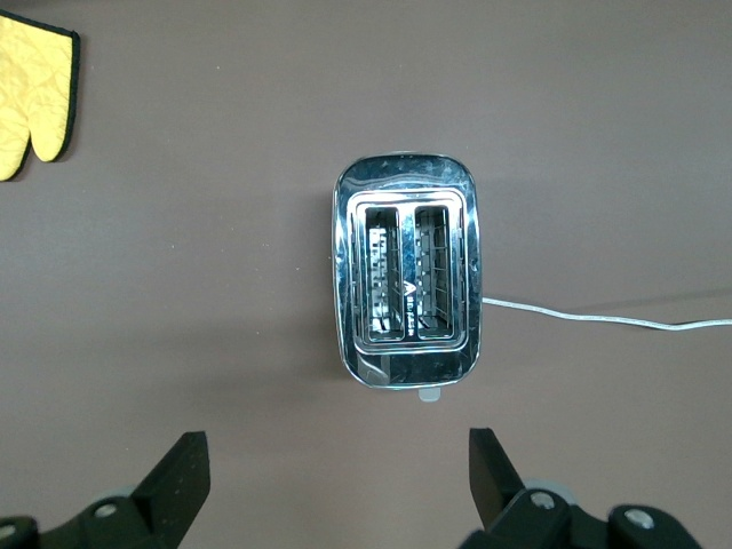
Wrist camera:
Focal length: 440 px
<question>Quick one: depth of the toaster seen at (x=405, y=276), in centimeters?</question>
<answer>Looks like 47.2 centimeters.</answer>
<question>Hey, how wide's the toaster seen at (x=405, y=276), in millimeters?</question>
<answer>157 millimeters</answer>
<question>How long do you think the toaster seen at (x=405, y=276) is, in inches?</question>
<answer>Somewhere around 9.7 inches.</answer>
